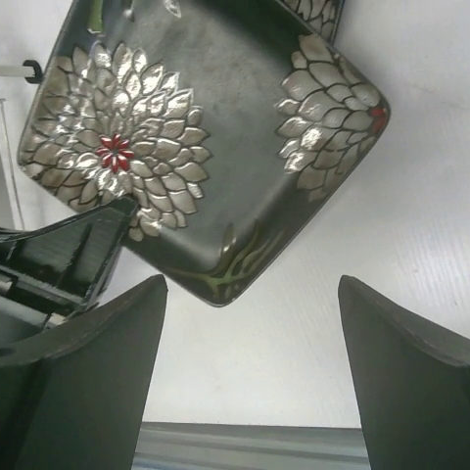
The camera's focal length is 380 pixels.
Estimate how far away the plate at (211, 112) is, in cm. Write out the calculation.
Actual span ≈ 19.6 cm
Edge pixels: (63, 25), (320, 206)
Span in the image = √((320 - 63)² + (206 - 25)²) = 314 px
Depth = focal length × actual span / span in the image = 380 × 19.6 / 314 = 23.7 cm
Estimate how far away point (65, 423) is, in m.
0.07
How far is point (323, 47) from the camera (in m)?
0.21
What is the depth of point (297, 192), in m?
0.25
